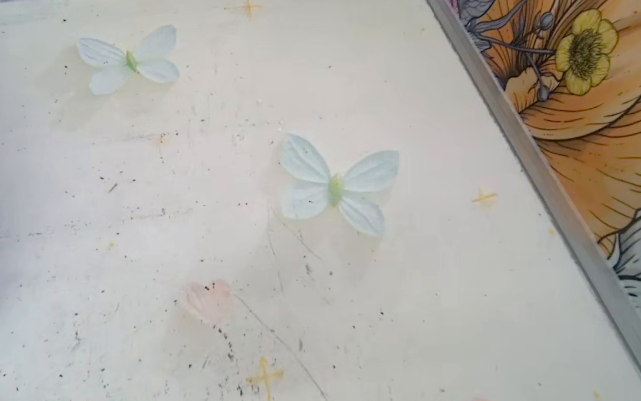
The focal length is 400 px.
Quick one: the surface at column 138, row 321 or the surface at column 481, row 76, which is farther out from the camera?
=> The surface at column 481, row 76
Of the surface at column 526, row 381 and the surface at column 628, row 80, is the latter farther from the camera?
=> Yes
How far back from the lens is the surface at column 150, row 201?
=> About 0.299 meters
